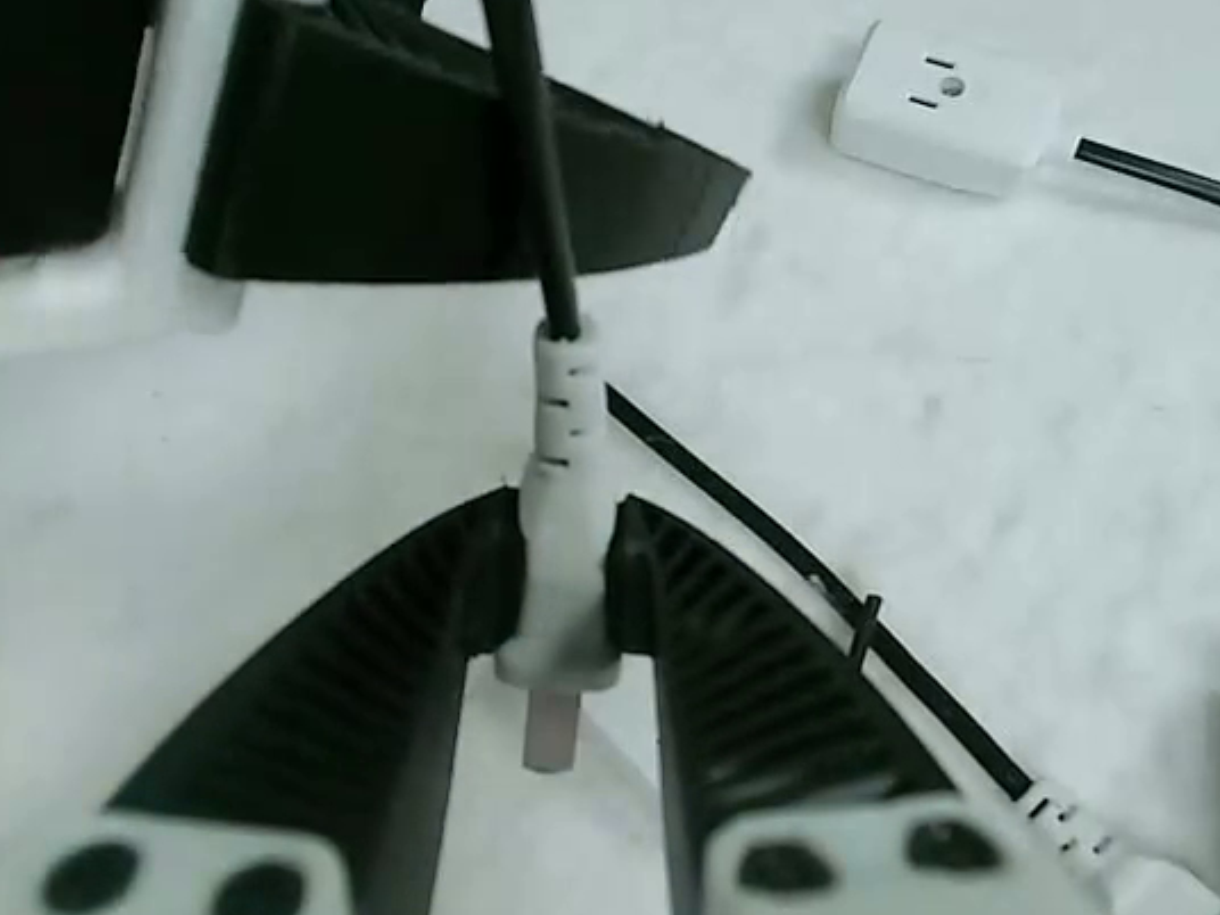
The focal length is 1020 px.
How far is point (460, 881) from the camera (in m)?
0.204
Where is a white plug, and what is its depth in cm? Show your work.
Location: (938, 112)
Opposite edges: (847, 82), (1052, 144)
Apparent span = √((1052 - 847)² + (144 - 82)²) = 214 px
True span ≈ 5.2 cm
Distance = focal length × true span / apparent span = 1020 × 5.2 / 214 = 24.8 cm
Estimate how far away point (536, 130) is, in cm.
9.4
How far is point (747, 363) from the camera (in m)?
0.250
